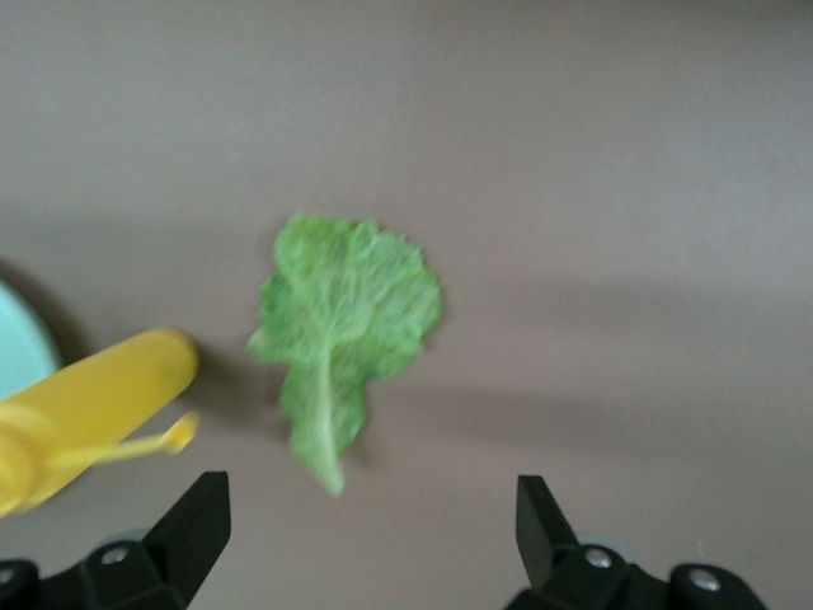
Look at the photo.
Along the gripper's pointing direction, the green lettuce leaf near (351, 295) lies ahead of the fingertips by 15.1 centimeters.
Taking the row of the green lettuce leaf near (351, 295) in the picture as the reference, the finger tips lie below it.
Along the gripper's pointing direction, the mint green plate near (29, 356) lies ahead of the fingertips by 16.9 centimeters.
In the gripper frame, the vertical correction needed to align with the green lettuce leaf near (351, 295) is 5.0 centimeters up.
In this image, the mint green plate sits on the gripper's left.
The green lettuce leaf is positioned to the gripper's left.
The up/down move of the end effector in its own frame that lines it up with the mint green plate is 0.7 centimeters up.
